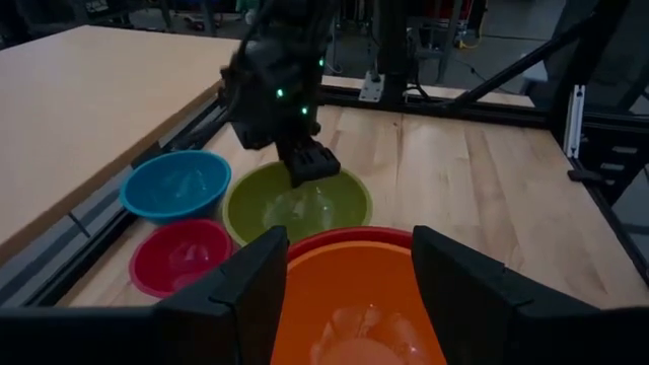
Which lateral side of the fingertips, as seen in the photo, is the red bowl near (188, 246) on?

Left

Which is it in the photo: is the green bowl near (328, 204) to the left or to the right of the red bowl near (188, 246)?

Right

